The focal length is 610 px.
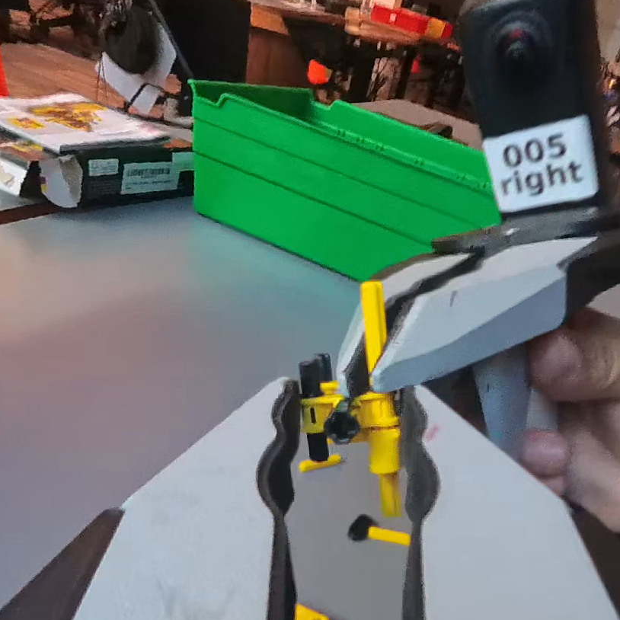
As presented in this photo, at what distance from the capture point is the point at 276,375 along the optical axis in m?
0.373

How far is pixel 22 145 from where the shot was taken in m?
0.511

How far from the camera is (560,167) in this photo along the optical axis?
0.812 ft

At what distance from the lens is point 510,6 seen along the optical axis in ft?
0.756

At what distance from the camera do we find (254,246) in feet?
1.826

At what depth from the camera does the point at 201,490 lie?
9.5 cm

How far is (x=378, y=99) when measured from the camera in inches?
202.50

